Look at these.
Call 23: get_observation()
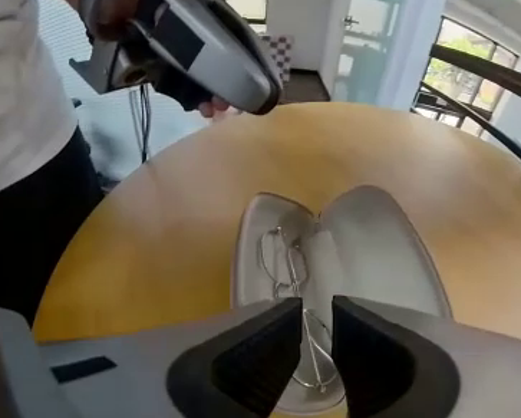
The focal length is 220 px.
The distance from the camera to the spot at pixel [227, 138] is 0.363 meters.
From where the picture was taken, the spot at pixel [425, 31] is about 0.575 meters away.
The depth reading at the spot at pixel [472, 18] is 1.642 meters.
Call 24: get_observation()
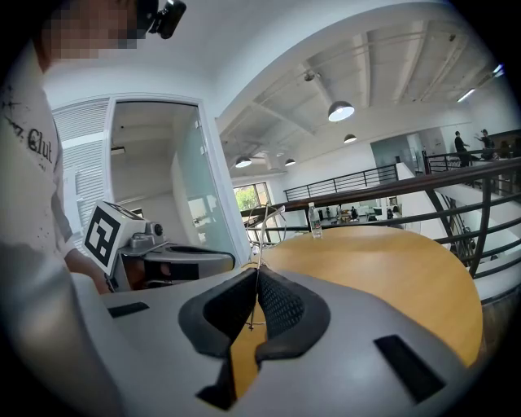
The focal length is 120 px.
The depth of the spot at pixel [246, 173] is 4.781 meters.
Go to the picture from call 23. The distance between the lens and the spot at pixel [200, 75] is 0.123 meters.
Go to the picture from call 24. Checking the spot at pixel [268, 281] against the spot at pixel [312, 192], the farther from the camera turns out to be the spot at pixel [312, 192].
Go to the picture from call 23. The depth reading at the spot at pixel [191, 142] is 0.358 meters.
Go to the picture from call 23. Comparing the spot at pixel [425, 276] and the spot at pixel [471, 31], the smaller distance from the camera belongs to the spot at pixel [425, 276].
